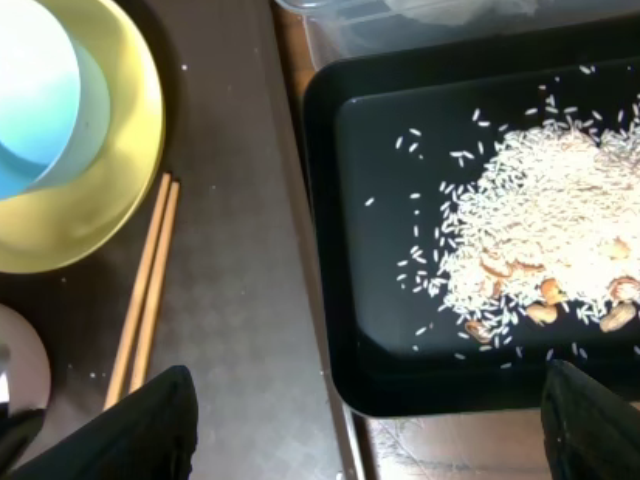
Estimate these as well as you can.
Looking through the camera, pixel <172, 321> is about 32 centimeters away.
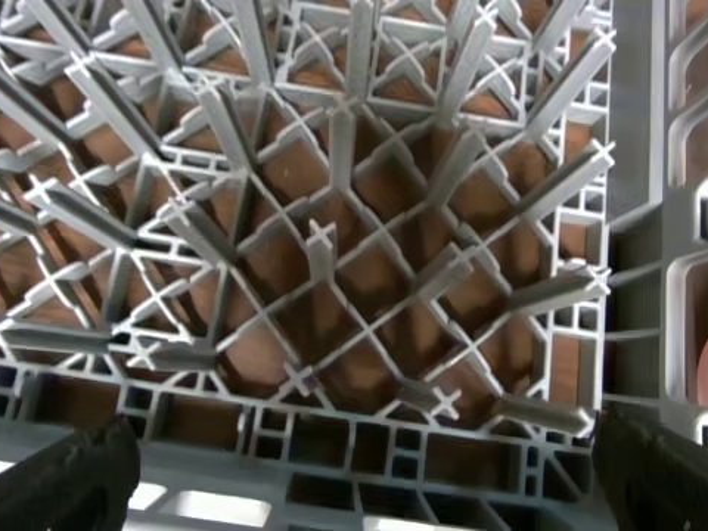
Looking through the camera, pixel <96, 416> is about 24 centimeters away.
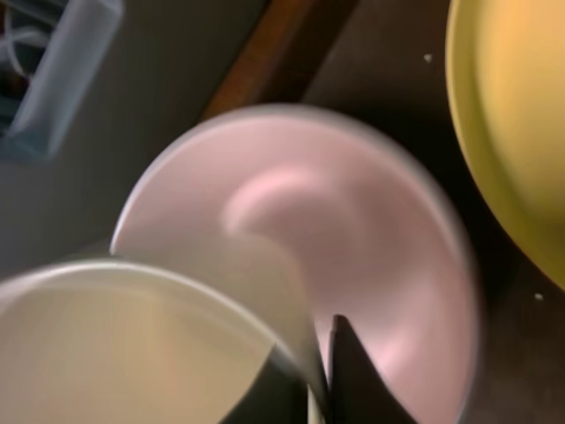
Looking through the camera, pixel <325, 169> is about 14 centimeters away.
